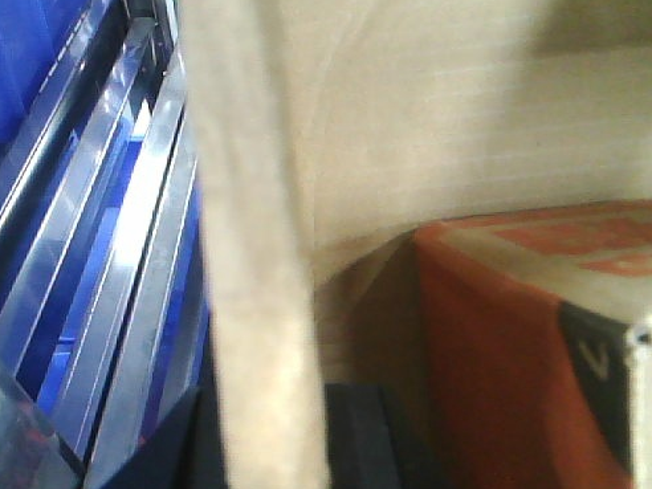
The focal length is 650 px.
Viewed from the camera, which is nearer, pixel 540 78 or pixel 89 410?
pixel 540 78

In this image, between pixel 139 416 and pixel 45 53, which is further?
pixel 45 53

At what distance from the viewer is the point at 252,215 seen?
0.202 ft

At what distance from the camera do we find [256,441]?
0.206 feet

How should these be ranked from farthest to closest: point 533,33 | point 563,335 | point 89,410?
point 89,410, point 533,33, point 563,335

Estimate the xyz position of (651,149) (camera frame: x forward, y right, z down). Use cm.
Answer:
(24.8, 11.7, -3.5)

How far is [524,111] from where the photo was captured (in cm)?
24.0

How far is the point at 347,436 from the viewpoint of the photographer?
0.085 meters

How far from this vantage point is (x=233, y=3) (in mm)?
59

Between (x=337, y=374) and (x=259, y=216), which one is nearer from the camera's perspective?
(x=259, y=216)

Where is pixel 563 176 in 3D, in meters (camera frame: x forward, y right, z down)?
(0.246, 0.086, -0.025)

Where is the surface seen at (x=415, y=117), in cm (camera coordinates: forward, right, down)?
(23.5, 3.1, -4.5)

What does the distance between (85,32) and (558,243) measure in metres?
0.649

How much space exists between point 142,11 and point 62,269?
0.473 metres

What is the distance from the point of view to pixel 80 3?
69.1 centimetres

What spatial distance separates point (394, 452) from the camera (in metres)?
0.083

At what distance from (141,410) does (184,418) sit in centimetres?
32.9

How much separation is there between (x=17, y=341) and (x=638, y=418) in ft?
1.240

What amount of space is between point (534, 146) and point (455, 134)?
30 mm

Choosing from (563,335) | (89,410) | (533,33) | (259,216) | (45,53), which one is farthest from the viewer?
(45,53)

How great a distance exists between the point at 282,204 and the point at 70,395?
1.230 feet

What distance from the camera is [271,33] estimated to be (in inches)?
2.38

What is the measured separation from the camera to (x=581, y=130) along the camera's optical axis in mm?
244
